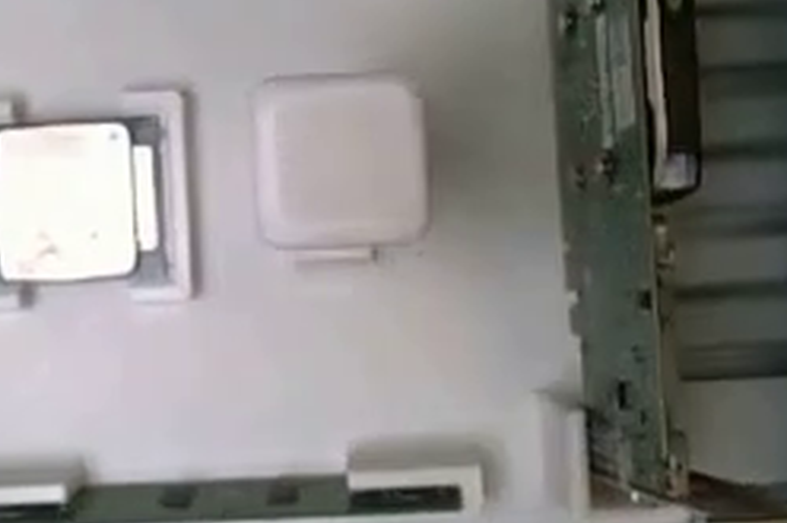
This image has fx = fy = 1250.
In this image, the depth of the silver processor chip is roughly 34 cm.
Between the white fixture tray and the circuit card, the one lying at greater depth is the white fixture tray.
The Euclidean distance from the ram at pixel (x=188, y=502) to the circuit card at pixel (x=629, y=106) measures 16 cm.
Side to side, the width of the white square block is about 3 cm.
In the depth comparison of the ram and the white square block, the closer one is the white square block.
